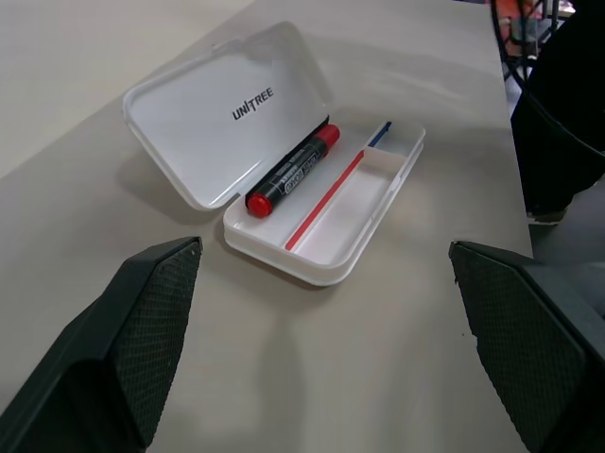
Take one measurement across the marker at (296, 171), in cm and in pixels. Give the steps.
Actual size ≈ 1.6 cm
Edges: (287, 162), (303, 178)
Size in pixels = √((303 - 287)² + (178 - 162)²) = 23 px
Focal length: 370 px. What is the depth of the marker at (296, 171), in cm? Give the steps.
Distance from the camera = focal length × actual size / size in pixels = 370 × 1.6 / 23 = 25.7 cm
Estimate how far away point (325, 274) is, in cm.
21.0
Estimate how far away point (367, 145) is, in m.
0.30
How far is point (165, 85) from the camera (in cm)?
21.8
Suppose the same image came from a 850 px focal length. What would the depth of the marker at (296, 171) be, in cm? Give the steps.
Distance from the camera = focal length × actual size / size in pixels = 850 × 1.6 / 23 = 59.1 cm
